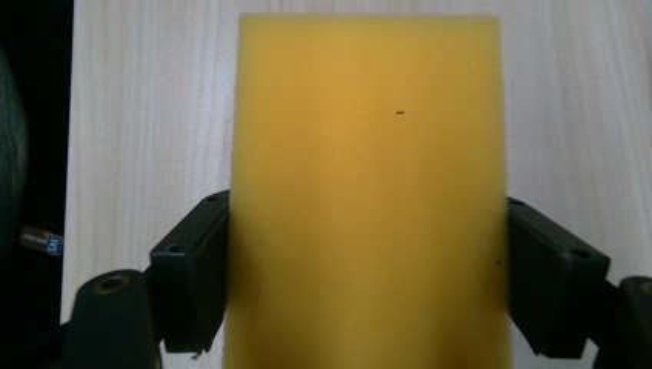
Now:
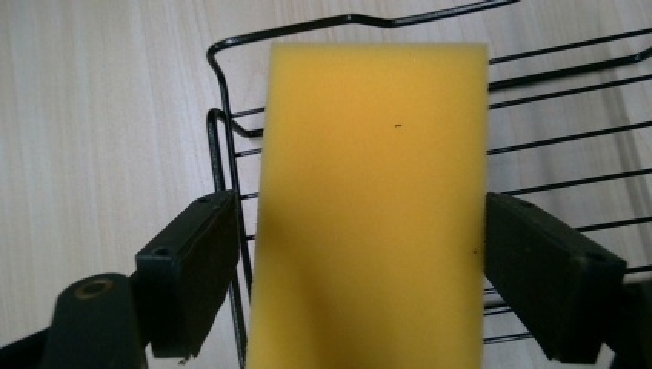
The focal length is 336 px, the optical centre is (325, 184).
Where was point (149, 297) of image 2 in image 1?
on the gripper
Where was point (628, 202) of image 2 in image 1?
out of view
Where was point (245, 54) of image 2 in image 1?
out of view
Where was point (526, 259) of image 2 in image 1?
on the gripper
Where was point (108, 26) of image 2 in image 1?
out of view
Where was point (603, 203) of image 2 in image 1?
out of view
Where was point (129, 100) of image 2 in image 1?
out of view
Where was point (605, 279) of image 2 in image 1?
on the gripper
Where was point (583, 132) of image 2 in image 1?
out of view
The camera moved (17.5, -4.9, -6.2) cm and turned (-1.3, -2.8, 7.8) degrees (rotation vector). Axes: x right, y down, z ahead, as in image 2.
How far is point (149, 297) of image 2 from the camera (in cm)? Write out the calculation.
Same point in image 1: it moves with the camera, so can't triangulate
Depth ≈ 6.5 cm
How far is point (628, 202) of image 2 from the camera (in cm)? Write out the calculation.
Same point in image 1: out of view, so can't triangulate
Depth ≈ 15.5 cm
